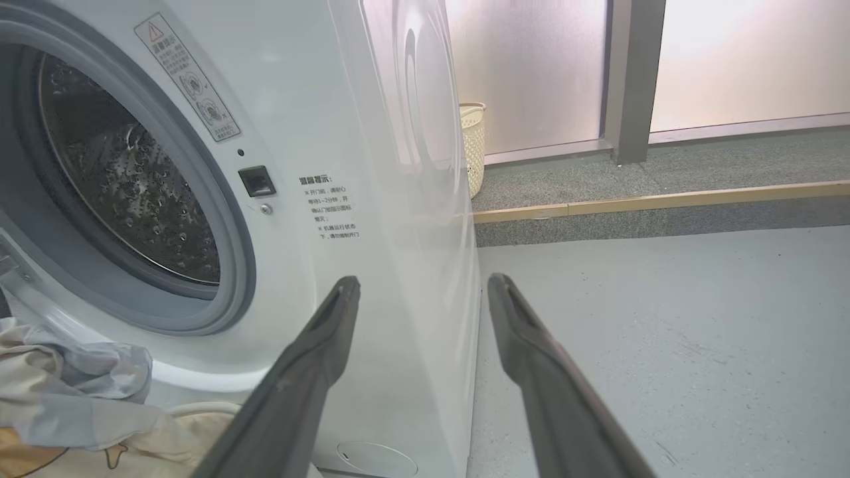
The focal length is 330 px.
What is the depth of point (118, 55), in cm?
21.4
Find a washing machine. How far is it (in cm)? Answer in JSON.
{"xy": [234, 166], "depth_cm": 24.5}
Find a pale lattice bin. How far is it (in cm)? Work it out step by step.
Location: (473, 130)
Edge pixels: (472, 103), (472, 196)
Size in pixels = 196 - 103 = 93 px
Actual size ~ 27.3 cm
Depth = focal length * actual size / size in pixels = 330 * 27.3 / 93 = 96.9 cm
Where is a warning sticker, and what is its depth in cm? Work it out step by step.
Location: (326, 191)
Edge pixels: (320, 175), (338, 240)
Size in pixels = sqrt((338 - 320)**2 + (240 - 175)**2) = 67 px
Actual size ~ 4.8 cm
Depth = focal length * actual size / size in pixels = 330 * 4.8 / 67 = 23.6 cm
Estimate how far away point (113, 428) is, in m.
0.220
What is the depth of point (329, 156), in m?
0.204
